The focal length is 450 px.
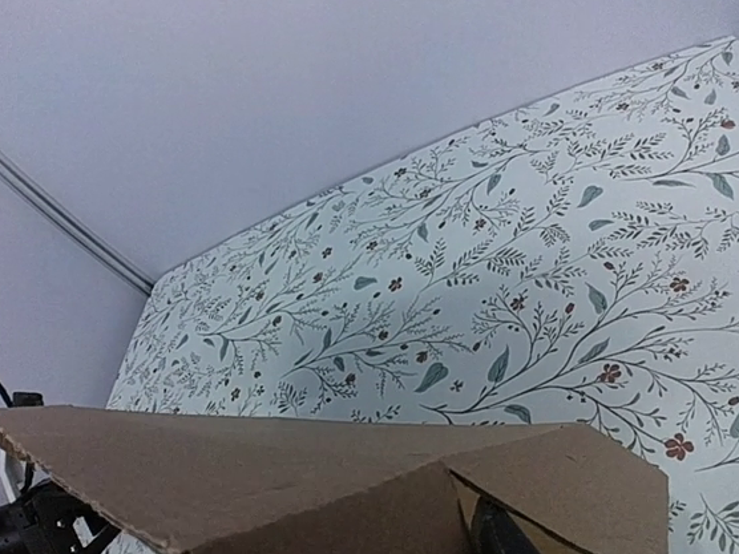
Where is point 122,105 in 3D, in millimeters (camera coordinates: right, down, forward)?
(-380, -264, 594)

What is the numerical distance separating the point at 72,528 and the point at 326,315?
1.127ft

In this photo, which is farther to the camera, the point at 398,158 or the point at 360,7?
the point at 398,158

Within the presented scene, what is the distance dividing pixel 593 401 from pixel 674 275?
0.121 metres

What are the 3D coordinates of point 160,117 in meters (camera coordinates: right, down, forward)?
(-0.317, -0.241, 0.608)

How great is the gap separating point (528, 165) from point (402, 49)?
0.209 m

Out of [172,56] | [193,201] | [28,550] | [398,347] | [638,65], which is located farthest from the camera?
[193,201]

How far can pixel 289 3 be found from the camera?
46.9cm

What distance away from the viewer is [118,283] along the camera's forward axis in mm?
881

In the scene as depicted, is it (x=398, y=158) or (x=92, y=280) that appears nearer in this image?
(x=398, y=158)

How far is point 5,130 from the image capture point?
0.629 meters

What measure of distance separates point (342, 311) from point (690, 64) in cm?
51.5

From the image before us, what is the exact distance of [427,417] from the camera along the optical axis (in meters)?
0.359

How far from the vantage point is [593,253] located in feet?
1.168

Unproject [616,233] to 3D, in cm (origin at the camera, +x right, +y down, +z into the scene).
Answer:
(21.4, -3.9, 35.4)

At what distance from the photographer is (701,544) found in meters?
0.186

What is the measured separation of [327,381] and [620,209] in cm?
32.6

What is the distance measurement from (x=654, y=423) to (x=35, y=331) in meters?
0.920

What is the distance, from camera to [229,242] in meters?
0.786

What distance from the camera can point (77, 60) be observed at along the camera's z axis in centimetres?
53.1

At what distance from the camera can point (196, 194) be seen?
72.4 cm

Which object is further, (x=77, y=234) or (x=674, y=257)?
(x=77, y=234)

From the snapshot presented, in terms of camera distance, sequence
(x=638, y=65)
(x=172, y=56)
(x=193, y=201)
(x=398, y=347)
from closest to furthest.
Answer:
(x=398, y=347)
(x=638, y=65)
(x=172, y=56)
(x=193, y=201)
